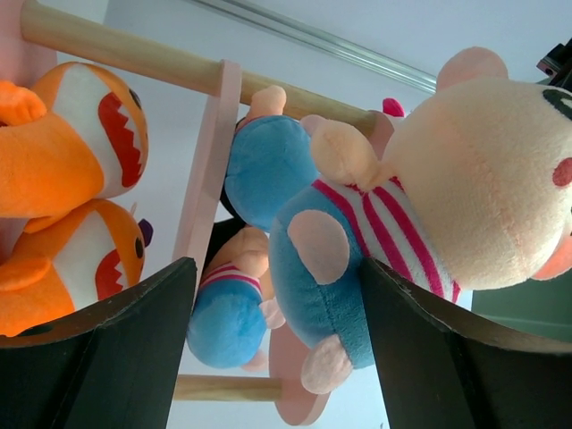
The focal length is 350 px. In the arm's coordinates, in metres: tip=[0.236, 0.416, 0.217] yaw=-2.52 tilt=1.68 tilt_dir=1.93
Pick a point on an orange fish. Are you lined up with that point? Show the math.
Orange fish: pixel (74, 147)
Spot straight below the gripper: (277, 264)
Error right in the picture ≈ -0.125 m
Error up in the picture ≈ -0.110 m (as if seen from straight overhead; perspective puts the point's pixel above the landing spot)
Picture right, in the arm's axes = (cos(yaw), sin(yaw)) = (cos(-2.52), sin(-2.52)) = (-0.813, -0.582)
Picture up, in the arm's axes = (-sin(yaw), cos(yaw)) = (0.582, -0.813)
Move = error right × picture right + error up × picture up = -0.125 × (-0.813, -0.582) + (-0.110) × (0.582, -0.813) = (0.038, 0.162) m
Target = tip + move = (0.236, 0.416) + (0.038, 0.162) = (0.274, 0.578) m
Length of the move = √(0.038² + 0.162²) = 0.166 m
Lined up (within 0.02 m)? 0.166 ≥ 0.02, so no
